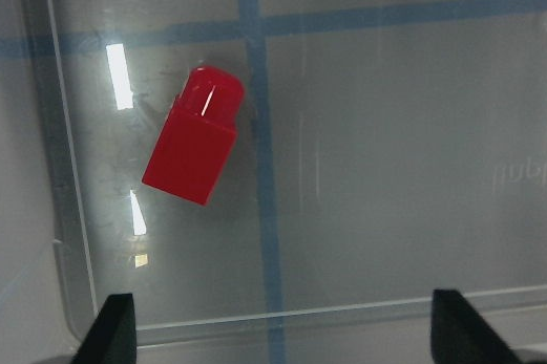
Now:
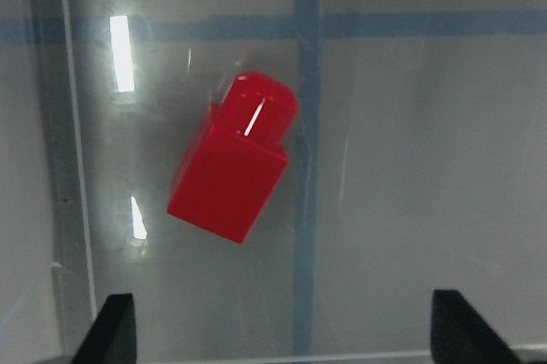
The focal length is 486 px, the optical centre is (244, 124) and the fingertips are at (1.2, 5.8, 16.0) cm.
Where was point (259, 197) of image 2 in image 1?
[217, 164]
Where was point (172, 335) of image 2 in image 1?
[162, 298]
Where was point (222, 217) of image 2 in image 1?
[188, 181]
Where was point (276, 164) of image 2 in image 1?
[227, 136]
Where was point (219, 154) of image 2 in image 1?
[182, 131]
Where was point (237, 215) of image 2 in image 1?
[199, 181]
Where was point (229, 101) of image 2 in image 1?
[187, 90]
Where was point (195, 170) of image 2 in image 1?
[163, 145]
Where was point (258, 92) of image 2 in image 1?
[210, 81]
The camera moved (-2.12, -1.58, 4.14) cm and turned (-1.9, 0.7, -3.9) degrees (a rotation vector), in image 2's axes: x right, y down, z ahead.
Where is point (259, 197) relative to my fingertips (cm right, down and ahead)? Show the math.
In image 1: (217, 164)
Lens distortion: small
Without the rotation = (217, 164) rotated by (1.9, -0.7, 3.9) degrees = (209, 146)
Parallax in y = 146 - 197 = -51 px
Pixels from centre = 146 - 124 = 22 px
Depth = (focal length × move down - pixels from centre × move ahead) / parallax = (486 × (-1.58) - 22 × 4.14) / (-51) = (-767.88 - 91.08) / (-51) = -858.96 / (-51) = 16.8 cm
Right of the camera = (x - centre x) × depth / focal length = (259 - 244) × 16.8 / 486 = 0.5 cm
Down from the camera = (y - centre y) × depth / focal length = (197 - 124) × 16.8 / 486 = 2.5 cm
From the fingertips = (right, down, depth) - fingertips = (0.5, 2.5, 16.8) - (1.2, 5.8, 16.0) = (-0.7, -3.3, 0.8) cm
Would the fingertips close on that exact spot? no
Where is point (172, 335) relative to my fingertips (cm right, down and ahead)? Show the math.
In image 1: (162, 298)
Lens distortion: small
Without the rotation = (162, 298) rotated by (1.9, -0.7, 3.9) degrees = (146, 274)
Parallax in y = 274 - 335 = -61 px
Pixels from centre = 274 - 124 = 150 px
Depth = (focal length × move down - pixels from centre × move ahead) / parallax = (486 × (-1.58) - 150 × 4.14) / (-61) = (-767.88 - 621) / (-61) = -1388.88 / (-61) = 22.8 cm
Right of the camera = (x - centre x) × depth / focal length = (172 - 244) × 22.8 / 486 = -3.4 cm
Down from the camera = (y - centre y) × depth / focal length = (335 - 124) × 22.8 / 486 = 9.9 cm
From the fingertips = (right, down, depth) - fingertips = (-3.4, 9.9, 22.8) - (1.2, 5.8, 16.0) = (-4.6, 4.1, 6.8) cm
Would the fingertips close on that exact spot? no
